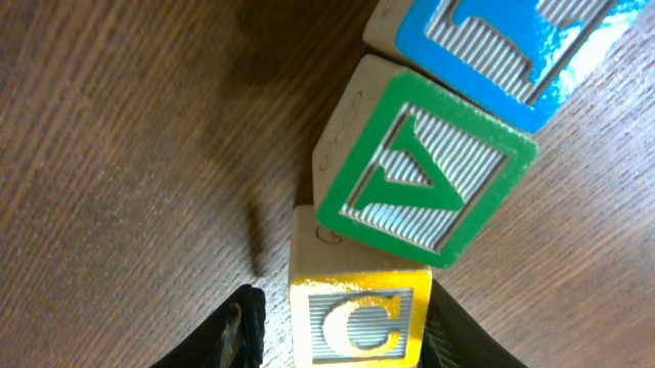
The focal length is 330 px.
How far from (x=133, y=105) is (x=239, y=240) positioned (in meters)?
0.045

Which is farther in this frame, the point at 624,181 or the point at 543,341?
the point at 543,341

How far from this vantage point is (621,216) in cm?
10.1

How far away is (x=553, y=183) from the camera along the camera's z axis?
95mm

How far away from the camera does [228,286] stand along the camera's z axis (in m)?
0.104

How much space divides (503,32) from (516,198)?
0.062m

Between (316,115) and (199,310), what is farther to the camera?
(199,310)

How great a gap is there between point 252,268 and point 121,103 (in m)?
0.057

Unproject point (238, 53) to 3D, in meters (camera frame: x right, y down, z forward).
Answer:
(-0.020, -0.030, 0.076)

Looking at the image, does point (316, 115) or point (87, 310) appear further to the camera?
point (87, 310)

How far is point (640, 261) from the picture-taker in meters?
0.109

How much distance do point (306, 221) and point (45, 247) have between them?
0.077 meters

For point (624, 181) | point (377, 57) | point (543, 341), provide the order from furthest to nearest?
point (543, 341)
point (624, 181)
point (377, 57)

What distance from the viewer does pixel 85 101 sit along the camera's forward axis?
7.9 cm

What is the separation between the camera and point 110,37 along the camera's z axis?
0.073m

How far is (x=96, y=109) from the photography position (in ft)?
0.261

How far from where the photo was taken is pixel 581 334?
0.123 meters

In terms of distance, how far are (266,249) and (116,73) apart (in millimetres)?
59

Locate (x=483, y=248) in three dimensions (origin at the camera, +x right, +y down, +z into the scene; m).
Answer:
(0.049, 0.020, 0.104)

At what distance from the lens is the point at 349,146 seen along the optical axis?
57 millimetres

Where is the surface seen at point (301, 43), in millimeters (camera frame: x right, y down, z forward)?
(-6, -32, 75)

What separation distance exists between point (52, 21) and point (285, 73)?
0.051 metres

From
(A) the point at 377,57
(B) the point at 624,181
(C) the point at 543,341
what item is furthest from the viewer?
(C) the point at 543,341
